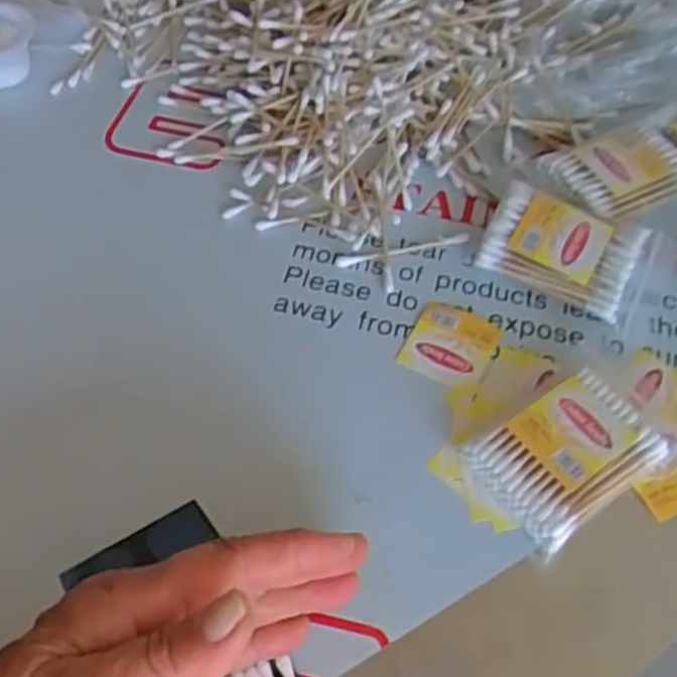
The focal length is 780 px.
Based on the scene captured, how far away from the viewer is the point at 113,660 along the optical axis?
21.2cm

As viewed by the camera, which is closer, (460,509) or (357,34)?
(460,509)

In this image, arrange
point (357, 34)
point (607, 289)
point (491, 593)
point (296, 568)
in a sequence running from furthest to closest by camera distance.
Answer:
point (357, 34)
point (607, 289)
point (491, 593)
point (296, 568)

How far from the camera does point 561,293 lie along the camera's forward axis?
39.0cm

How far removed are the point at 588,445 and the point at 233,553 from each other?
6.46 inches

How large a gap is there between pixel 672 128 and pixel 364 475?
276 millimetres

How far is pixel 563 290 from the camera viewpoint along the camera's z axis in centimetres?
39.0

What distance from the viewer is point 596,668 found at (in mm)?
290

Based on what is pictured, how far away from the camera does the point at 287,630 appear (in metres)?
0.284

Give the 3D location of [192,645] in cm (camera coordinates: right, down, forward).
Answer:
(-4.1, 8.6, 21.8)

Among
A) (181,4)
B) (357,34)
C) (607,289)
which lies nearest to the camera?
(607,289)

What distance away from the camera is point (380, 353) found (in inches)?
14.92

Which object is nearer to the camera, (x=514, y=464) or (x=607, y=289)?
(x=514, y=464)

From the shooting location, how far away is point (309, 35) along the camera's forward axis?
1.420 feet

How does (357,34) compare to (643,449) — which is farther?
(357,34)

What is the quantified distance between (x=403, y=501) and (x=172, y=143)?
24.3cm

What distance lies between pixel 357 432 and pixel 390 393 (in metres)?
0.025

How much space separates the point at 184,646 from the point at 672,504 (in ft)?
0.730

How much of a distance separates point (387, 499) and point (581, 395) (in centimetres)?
9.7

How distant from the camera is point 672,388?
367mm

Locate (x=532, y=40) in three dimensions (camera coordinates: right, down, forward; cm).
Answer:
(12.0, -18.5, 48.6)

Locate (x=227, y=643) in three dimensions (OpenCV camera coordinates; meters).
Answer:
(-0.031, 0.086, 0.218)

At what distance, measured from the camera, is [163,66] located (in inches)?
19.29
